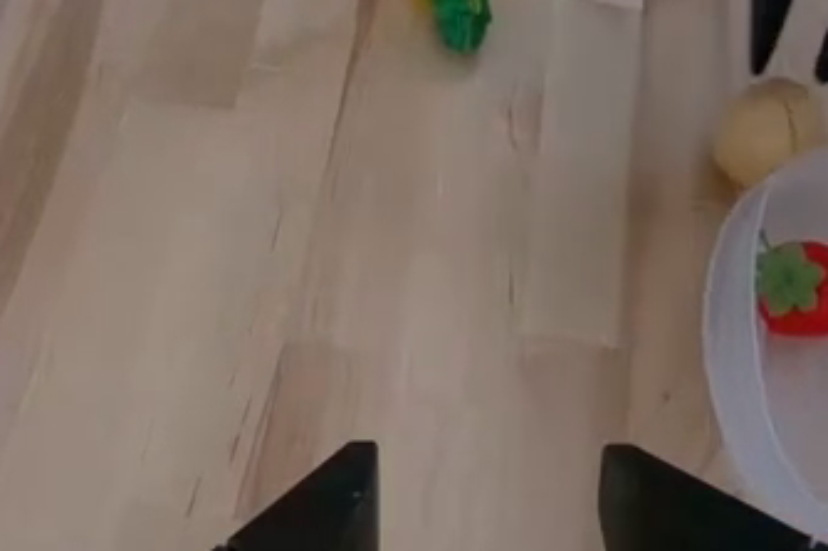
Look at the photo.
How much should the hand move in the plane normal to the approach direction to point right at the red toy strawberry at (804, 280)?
Right by 14.0 centimeters, then down by 2.6 centimeters.

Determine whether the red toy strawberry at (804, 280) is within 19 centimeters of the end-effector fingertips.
No.

